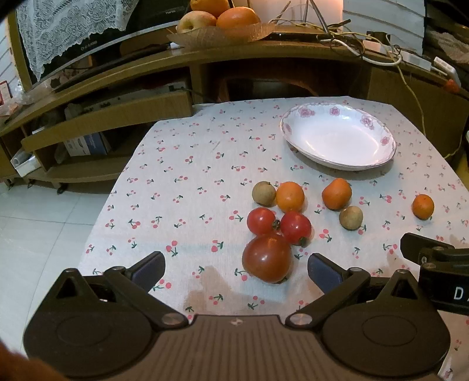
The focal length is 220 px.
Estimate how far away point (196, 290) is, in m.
0.185
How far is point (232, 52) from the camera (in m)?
0.350
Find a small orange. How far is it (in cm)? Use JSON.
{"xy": [290, 195], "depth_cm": 22.2}
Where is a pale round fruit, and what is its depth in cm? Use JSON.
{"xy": [351, 217], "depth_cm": 20.1}
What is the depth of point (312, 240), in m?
0.210
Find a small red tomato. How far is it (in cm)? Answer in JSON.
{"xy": [295, 226], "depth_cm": 19.7}
